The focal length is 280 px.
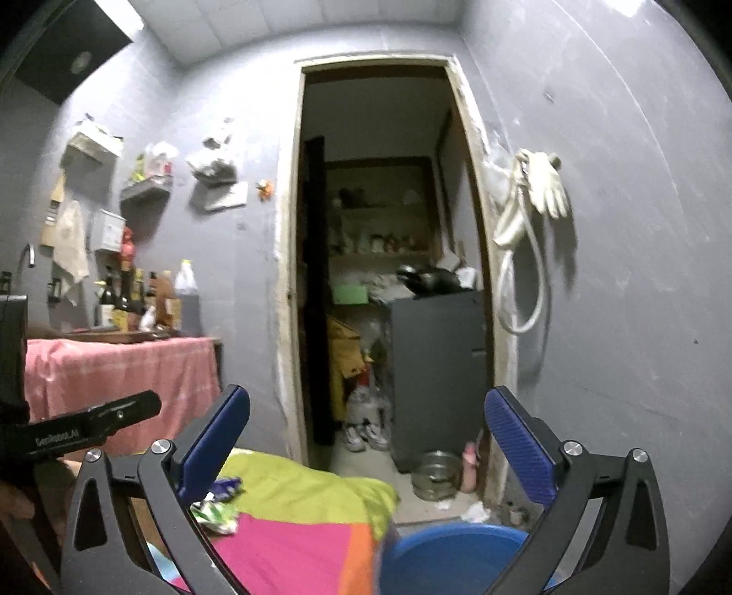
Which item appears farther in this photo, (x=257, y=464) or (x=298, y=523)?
(x=257, y=464)

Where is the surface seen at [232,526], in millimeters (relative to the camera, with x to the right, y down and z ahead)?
(-171, 290, 254)

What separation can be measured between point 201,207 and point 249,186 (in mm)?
206

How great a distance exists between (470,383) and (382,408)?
69.6 cm

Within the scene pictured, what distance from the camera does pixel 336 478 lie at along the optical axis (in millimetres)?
415

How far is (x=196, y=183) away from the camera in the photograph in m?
0.89

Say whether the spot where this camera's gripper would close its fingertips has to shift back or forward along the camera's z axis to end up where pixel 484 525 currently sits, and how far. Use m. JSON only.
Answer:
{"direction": "forward", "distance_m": 0.214}

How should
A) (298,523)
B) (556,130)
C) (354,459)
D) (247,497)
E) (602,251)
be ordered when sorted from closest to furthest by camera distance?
(298,523) → (247,497) → (602,251) → (556,130) → (354,459)

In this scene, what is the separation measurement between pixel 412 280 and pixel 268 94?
1155 mm

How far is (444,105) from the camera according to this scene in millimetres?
1425

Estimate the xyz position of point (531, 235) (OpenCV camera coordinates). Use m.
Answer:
(0.476, -0.195, 0.676)

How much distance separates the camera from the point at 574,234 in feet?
1.87

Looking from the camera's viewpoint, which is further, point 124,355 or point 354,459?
point 354,459

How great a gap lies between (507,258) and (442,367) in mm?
632

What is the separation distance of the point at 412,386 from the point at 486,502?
61.4 cm

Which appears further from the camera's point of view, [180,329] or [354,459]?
[354,459]

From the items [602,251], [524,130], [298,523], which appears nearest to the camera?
[298,523]

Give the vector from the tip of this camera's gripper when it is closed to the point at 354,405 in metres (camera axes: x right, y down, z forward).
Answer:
(-0.054, 0.592, 1.561)

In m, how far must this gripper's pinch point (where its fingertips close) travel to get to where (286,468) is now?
0.44

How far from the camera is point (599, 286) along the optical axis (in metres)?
0.49

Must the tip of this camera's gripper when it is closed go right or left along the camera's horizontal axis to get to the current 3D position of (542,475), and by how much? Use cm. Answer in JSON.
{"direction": "right", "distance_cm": 5.5}

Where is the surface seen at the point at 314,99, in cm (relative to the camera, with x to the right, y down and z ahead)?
(-28.4, -122.2, 133.1)

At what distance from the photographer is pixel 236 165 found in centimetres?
88.5

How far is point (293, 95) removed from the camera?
905 millimetres

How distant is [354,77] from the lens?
1.02m

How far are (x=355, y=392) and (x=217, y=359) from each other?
1.04 metres

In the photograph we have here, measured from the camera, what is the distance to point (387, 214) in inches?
85.05
